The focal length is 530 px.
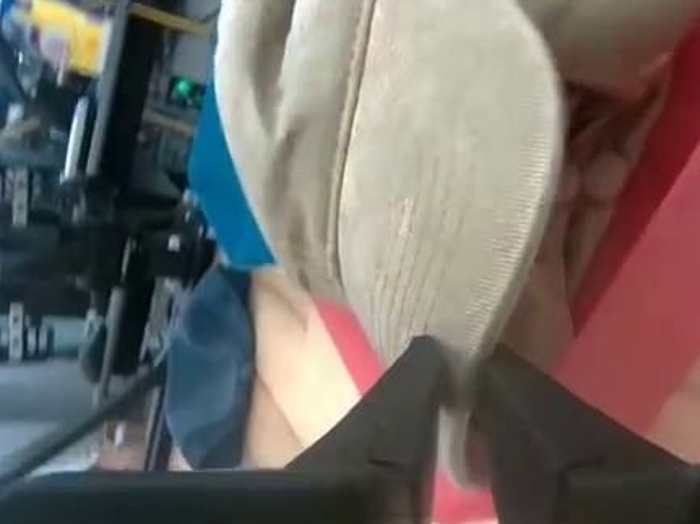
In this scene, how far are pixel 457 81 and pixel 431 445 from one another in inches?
2.98

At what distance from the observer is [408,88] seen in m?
0.12

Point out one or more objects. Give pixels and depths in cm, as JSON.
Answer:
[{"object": "beige hat", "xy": [414, 156], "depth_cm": 12.0}]

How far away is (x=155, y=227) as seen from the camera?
706 mm

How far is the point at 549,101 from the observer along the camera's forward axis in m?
0.10

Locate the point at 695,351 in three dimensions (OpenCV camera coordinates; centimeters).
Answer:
(10.5, 2.7, 14.8)

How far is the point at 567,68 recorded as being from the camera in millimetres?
134

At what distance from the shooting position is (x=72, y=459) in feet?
2.33

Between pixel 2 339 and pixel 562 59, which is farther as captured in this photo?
pixel 2 339

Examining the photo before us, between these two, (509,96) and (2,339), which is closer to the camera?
(509,96)

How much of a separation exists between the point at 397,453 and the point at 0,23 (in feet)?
3.81

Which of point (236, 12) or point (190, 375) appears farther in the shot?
point (190, 375)

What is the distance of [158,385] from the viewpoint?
2.419 ft

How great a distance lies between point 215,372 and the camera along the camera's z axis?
1.720 feet

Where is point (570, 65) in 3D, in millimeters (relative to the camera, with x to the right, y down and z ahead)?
(58, -52, 133)

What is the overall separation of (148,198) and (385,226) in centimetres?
89.3

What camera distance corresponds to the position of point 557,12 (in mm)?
122

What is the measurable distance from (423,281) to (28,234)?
487 millimetres
